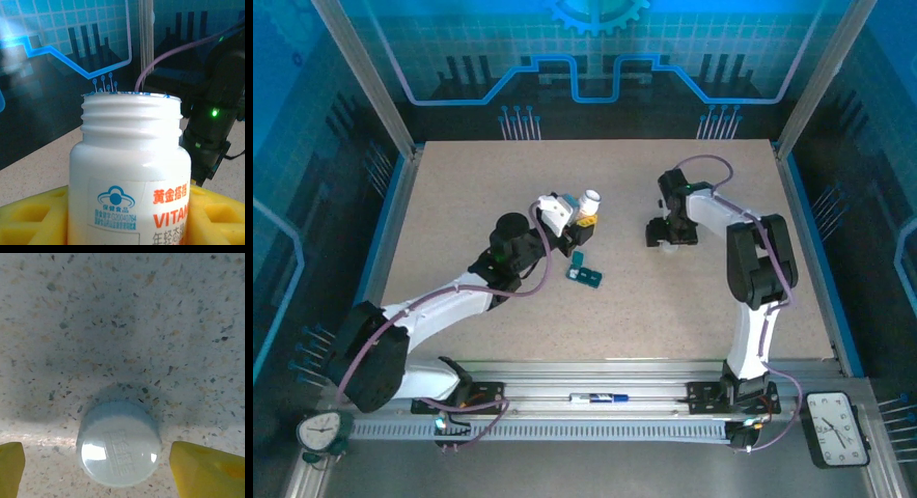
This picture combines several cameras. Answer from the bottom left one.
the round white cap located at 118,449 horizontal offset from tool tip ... right by 1.0 centimeters
